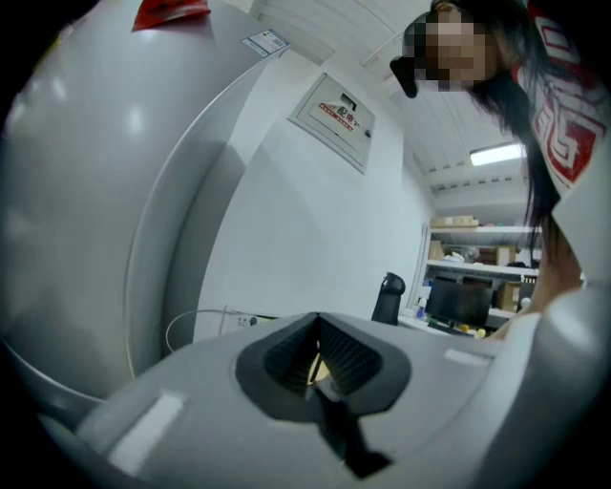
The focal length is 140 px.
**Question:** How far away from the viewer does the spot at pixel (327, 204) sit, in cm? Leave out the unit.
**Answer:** 58.9

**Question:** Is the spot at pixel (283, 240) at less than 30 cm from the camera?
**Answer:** No

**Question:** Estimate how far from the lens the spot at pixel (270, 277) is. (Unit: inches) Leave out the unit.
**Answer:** 19.4

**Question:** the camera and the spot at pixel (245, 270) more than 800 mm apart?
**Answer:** No

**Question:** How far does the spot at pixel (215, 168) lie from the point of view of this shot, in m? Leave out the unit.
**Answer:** 0.519

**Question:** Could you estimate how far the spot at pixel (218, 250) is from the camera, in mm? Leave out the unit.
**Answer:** 409

